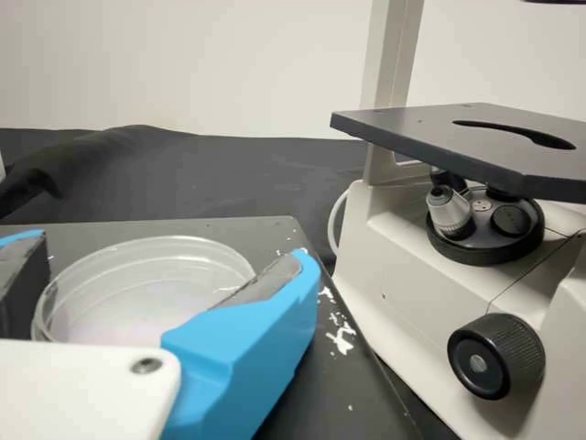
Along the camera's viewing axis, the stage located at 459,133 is 26.0 cm out.
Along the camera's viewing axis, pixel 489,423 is 25.4 cm out.
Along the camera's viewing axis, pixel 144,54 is 95.2 cm out.
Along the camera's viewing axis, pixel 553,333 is 21.6 cm out.
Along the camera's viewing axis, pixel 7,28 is 91.9 cm out.
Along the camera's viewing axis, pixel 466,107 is 35.5 cm out.
